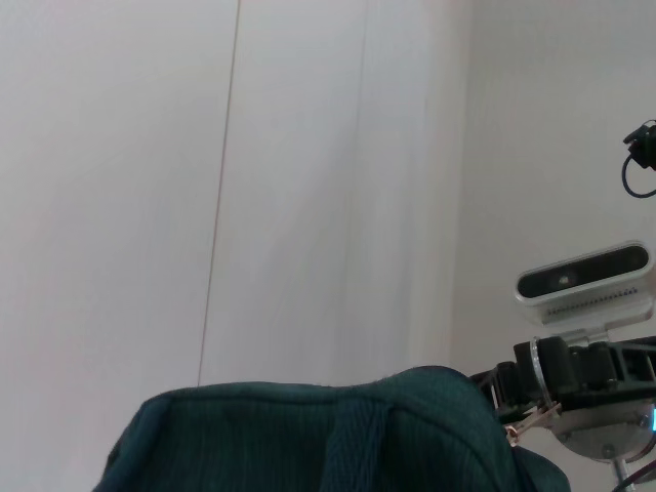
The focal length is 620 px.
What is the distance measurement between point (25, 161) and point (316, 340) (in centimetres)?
54.8

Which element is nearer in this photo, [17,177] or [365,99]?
[17,177]

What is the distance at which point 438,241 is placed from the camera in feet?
4.987

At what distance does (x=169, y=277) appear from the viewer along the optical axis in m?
0.647

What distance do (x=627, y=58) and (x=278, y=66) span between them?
46.38 inches

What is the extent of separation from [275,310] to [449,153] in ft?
2.949

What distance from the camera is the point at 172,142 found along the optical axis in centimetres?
64.8

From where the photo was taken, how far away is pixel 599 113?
1623mm

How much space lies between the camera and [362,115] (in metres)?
1.077

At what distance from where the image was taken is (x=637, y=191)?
157.5cm

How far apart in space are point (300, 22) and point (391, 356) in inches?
26.32

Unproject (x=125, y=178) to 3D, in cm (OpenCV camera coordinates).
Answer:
(-18.4, -6.6, 58.9)

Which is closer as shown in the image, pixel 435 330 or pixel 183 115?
pixel 183 115

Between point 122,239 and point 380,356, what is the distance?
0.709m

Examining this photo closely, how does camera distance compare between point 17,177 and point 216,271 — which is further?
point 216,271

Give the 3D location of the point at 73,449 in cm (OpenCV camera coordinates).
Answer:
(-21.4, 17.3, 54.2)

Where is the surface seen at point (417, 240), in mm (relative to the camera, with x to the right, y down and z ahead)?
(212, -19, 1380)

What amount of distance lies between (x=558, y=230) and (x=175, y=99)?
49.03 inches

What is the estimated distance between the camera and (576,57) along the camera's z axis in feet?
5.434

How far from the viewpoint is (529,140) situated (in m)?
1.676

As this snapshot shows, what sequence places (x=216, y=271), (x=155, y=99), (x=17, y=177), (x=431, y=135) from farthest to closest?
(x=431, y=135) > (x=216, y=271) > (x=155, y=99) > (x=17, y=177)

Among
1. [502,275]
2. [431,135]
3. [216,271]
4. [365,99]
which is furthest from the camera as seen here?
[502,275]

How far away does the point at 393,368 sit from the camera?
1.258m
